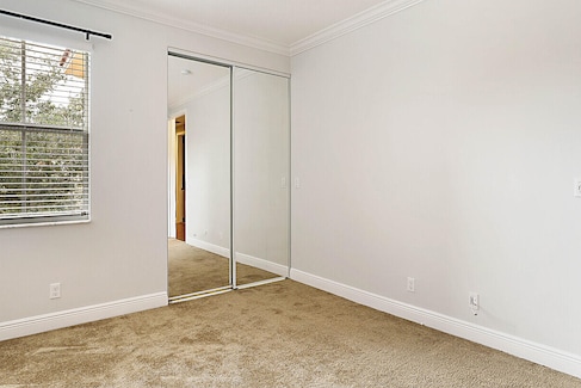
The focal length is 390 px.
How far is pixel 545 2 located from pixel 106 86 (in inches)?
129

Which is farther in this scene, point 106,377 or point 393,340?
point 393,340

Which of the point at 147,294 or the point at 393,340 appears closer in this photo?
the point at 393,340

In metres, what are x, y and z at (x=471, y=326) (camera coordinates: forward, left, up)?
(2.86, -1.31, -0.95)

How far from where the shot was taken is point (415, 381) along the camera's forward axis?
7.60 feet

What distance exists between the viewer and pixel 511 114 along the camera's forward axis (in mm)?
2596

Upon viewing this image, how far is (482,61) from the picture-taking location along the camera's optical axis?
2.73 meters

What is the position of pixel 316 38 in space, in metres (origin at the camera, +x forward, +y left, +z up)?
(4.10, -0.28, 1.65)

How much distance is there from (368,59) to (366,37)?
0.66ft

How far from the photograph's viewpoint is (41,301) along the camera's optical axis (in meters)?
3.06

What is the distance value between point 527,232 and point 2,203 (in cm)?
364

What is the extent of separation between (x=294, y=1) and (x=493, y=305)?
2841mm

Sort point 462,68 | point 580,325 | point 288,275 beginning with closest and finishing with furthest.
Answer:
point 580,325, point 462,68, point 288,275

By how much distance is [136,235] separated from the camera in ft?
11.5

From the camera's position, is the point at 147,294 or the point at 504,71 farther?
the point at 147,294

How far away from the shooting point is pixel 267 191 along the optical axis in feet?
14.7

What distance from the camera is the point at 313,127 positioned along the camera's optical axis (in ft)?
13.9

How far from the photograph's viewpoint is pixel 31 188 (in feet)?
9.79

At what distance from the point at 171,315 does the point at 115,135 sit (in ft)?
5.29

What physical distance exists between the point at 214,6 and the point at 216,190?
1782 mm

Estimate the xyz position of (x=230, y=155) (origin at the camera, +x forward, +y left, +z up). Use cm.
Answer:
(418, 63, 41)

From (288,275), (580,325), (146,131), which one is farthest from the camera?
(288,275)

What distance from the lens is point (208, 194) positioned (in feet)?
13.6
